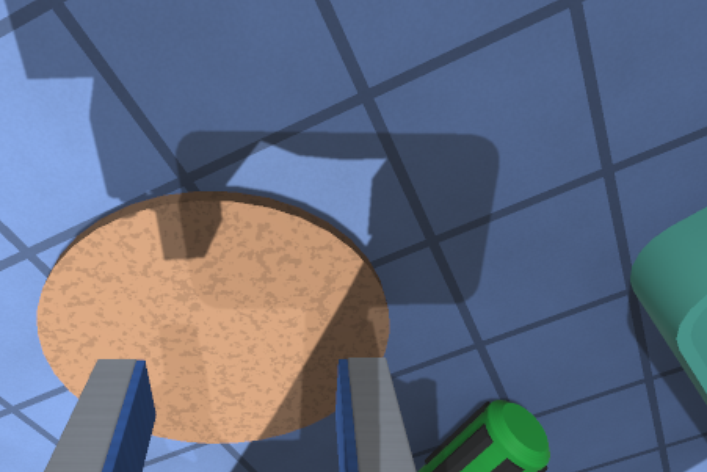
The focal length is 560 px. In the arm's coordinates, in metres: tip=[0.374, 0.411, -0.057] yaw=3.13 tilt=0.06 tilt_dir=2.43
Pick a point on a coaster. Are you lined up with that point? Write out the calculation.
Coaster: at (215, 311)
Going straight down, the gripper lands at: (248, 270)
Gap right in the picture ≈ -0.009 m
Gap up in the picture ≈ -0.013 m
Picture right, in the arm's axes = (cos(yaw), sin(yaw)) = (cos(3.13), sin(3.13)) = (-1.000, 0.012)
Picture up, in the arm's axes = (-sin(yaw), cos(yaw)) = (-0.012, -1.000)
Move = gap right × picture right + gap up × picture up = -0.009 × (-1.000, 0.012) + (-0.013) × (-0.012, -1.000) = (0.009, 0.013) m
Target = tip + move = (0.374, 0.411) + (0.009, 0.013) = (0.383, 0.424) m
Distance to move = √(0.009² + 0.013²) = 0.016 m
Lined up (within 0.02 m)? 0.016 < 0.02, so yes
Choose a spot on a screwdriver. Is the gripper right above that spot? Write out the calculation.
Screwdriver: at (483, 464)
Going straight down, the gripper lands at: (248, 270)
Gap right in the picture ≈ 0.067 m
Gap up in the picture ≈ -0.067 m
Picture right, in the arm's axes = (cos(yaw), sin(yaw)) = (cos(3.13), sin(3.13)) = (-1.000, 0.012)
Picture up, in the arm's axes = (-sin(yaw), cos(yaw)) = (-0.012, -1.000)
Move = gap right × picture right + gap up × picture up = 0.067 × (-1.000, 0.012) + (-0.067) × (-0.012, -1.000) = (-0.066, 0.068) m
Target = tip + move = (0.374, 0.411) + (-0.066, 0.068) = (0.308, 0.479) m
Distance to move = √((-0.066)² + 0.068²) = 0.095 m
Lined up (within 0.02 m)? 0.095 ≥ 0.02, so no
